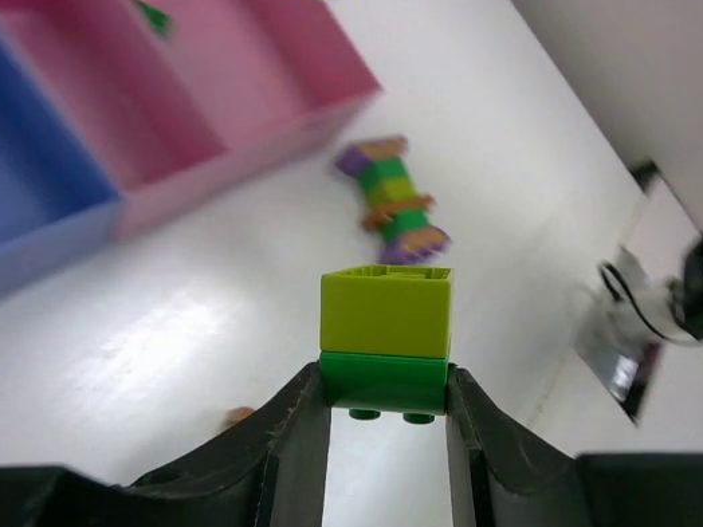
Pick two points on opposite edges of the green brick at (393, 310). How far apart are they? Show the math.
True size ≈ 3.1 cm
Opposite edges: (321, 308), (450, 313)
Size in the image = √((450 − 321)² + (313 − 308)²) = 129 px
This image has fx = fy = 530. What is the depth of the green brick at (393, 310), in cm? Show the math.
Distance = focal length × true size ÷ size in the image = 530 × 3.1 ÷ 129 = 12.7 cm
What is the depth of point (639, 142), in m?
0.798
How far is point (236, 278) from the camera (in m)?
0.384
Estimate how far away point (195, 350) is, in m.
0.353
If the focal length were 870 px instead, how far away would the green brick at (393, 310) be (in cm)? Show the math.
Distance = focal length × true size ÷ size in the image = 870 × 3.1 ÷ 129 = 20.9 cm
